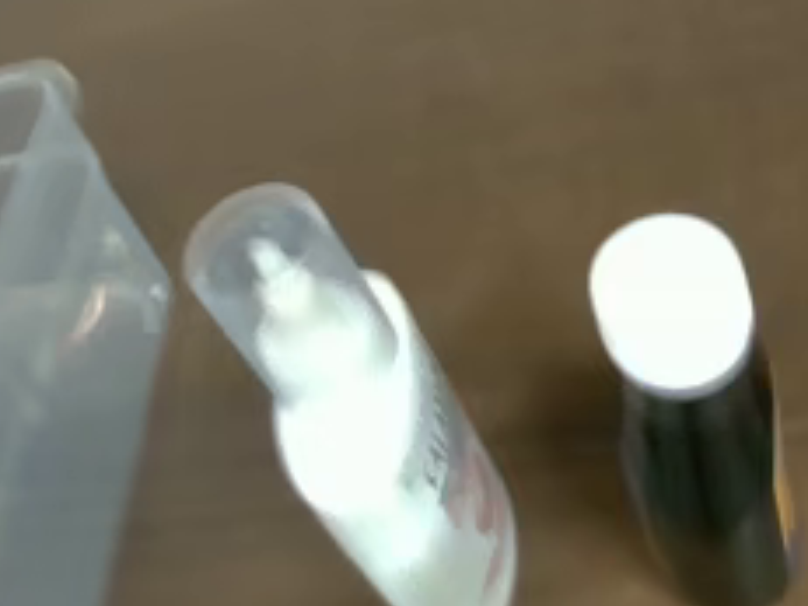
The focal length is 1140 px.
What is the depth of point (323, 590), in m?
0.328
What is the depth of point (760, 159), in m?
0.380
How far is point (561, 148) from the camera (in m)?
0.414
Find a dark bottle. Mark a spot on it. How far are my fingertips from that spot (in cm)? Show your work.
Where the fingertips would meet: at (379, 592), depth ~ 9.5 cm
Dark bottle: at (708, 478), depth ~ 23.7 cm
Forward = object depth - fingertip depth = 23.7 - 9.5 = 14.2 cm
Right of the fingertips ~ 6.9 cm
Down from the fingertips ~ 2.9 cm
Total distance = sqrt(forward**2 + right**2 + down**2) = sqrt(14.2**2 + 6.9**2 + 2.9**2) = 16.1 cm
